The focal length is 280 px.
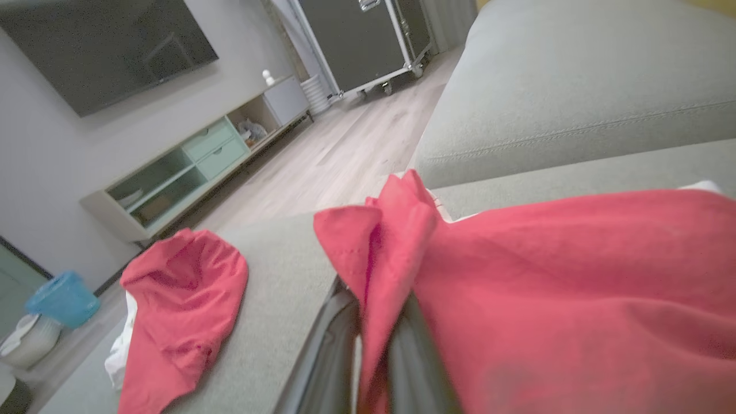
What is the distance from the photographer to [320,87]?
305.8 centimetres

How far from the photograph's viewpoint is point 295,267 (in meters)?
0.327

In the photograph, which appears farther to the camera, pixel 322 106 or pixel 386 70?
pixel 322 106

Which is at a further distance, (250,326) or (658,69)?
(658,69)

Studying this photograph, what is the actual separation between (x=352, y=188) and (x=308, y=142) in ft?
4.036

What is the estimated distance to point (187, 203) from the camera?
1.866 m

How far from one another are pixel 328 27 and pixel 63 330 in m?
2.686

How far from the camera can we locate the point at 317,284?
0.925ft

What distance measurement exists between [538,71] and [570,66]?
0.054 metres

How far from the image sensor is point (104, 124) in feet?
5.720

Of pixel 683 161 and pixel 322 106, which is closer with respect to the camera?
pixel 683 161

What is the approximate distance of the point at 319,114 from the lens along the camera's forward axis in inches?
123.84

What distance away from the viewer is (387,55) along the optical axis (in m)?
2.240

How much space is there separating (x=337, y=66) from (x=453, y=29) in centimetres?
136.4

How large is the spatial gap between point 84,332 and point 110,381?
1.595 m

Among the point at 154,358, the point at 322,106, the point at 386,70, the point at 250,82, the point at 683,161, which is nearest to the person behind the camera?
the point at 683,161

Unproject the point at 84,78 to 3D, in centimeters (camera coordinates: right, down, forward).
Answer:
(-169.0, -90.3, 159.4)

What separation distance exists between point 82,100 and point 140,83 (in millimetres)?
376

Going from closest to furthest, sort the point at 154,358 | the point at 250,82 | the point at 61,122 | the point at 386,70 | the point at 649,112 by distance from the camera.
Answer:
the point at 154,358 < the point at 649,112 < the point at 61,122 < the point at 386,70 < the point at 250,82

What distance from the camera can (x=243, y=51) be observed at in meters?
2.652

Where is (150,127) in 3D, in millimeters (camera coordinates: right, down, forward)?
(-1547, -732, 1973)

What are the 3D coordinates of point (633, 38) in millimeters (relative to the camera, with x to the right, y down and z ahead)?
(480, -347, 484)

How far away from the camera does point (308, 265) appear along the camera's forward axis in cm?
31.7
